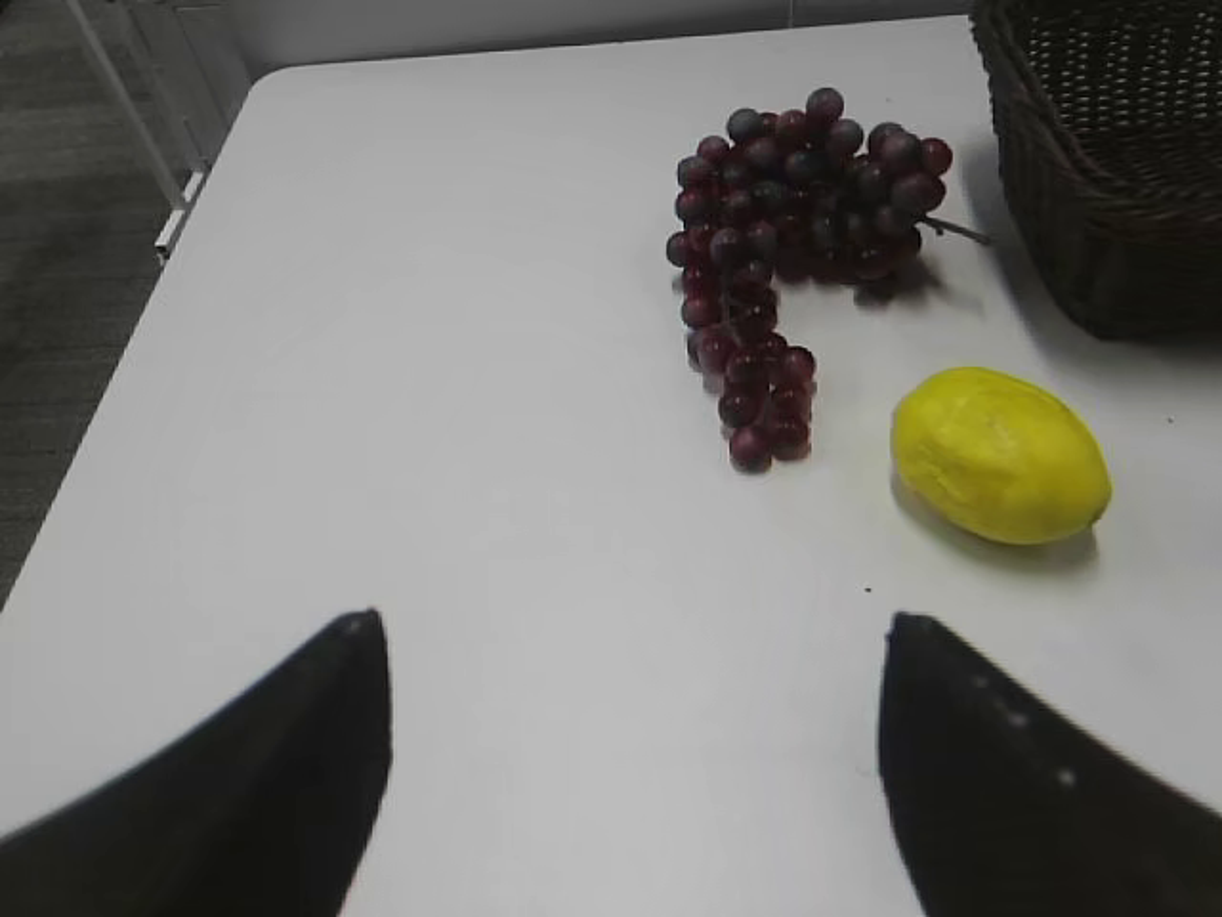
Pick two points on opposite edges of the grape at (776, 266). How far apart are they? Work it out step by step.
Actual span ≈ 14.9 cm
Edge pixels: (695, 367), (893, 122)
Span in pixels = √((893 - 695)² + (367 - 122)²) = 315 px
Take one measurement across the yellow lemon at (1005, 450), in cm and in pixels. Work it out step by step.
Actual span ≈ 6.2 cm
Edge pixels: (966, 529), (1038, 386)
Span in pixels = √((1038 - 966)² + (529 - 386)²) = 160 px
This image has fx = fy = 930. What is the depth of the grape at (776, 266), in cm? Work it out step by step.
Distance = focal length × actual span / span in pixels = 930 × 14.9 / 315 = 44.0 cm
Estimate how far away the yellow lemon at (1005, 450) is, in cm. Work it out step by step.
Distance = focal length × actual span / span in pixels = 930 × 6.2 / 160 = 36.0 cm
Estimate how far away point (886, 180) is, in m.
0.444
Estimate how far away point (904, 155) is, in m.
0.437
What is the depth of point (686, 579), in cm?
38.3
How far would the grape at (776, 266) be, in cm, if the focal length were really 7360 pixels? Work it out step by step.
Distance = focal length × actual span / span in pixels = 7360 × 14.9 / 315 = 348.1 cm
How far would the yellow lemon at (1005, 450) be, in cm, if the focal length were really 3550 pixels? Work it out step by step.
Distance = focal length × actual span / span in pixels = 3550 × 6.2 / 160 = 137.6 cm
